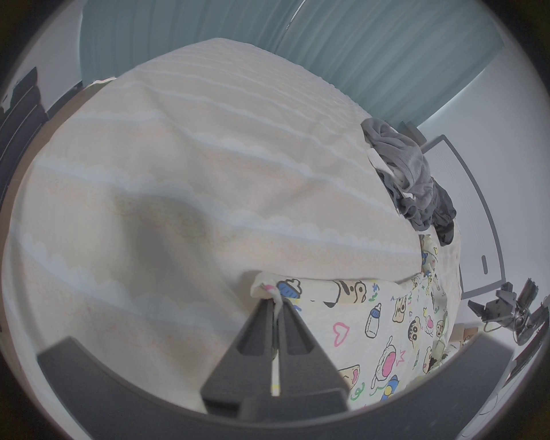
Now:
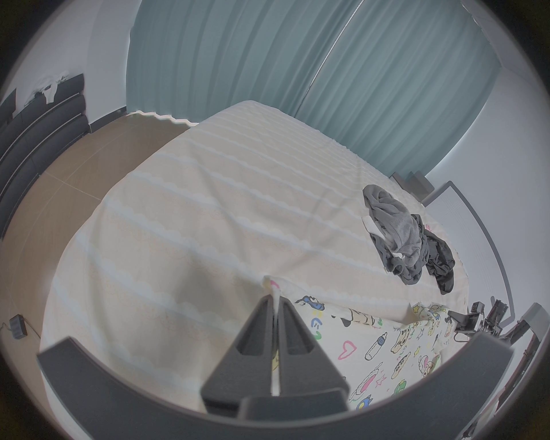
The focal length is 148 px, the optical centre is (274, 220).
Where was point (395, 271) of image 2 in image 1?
[407, 215]
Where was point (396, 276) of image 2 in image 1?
[406, 221]
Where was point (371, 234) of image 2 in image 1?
[378, 169]
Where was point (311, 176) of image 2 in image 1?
[301, 100]
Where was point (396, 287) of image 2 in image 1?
[409, 233]
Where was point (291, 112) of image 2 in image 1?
[268, 49]
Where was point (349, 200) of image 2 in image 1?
[348, 130]
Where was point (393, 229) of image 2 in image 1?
[403, 163]
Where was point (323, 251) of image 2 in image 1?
[330, 181]
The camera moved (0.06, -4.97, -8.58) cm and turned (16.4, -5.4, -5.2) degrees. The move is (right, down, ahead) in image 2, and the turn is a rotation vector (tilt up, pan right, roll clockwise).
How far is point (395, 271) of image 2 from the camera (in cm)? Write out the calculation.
Match in image 1: (407, 215)
Lens distortion: too large to triangulate
Depth: about 31.8 cm
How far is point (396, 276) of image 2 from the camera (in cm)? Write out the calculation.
Match in image 1: (406, 221)
Lens distortion: too large to triangulate
Depth: about 31.6 cm
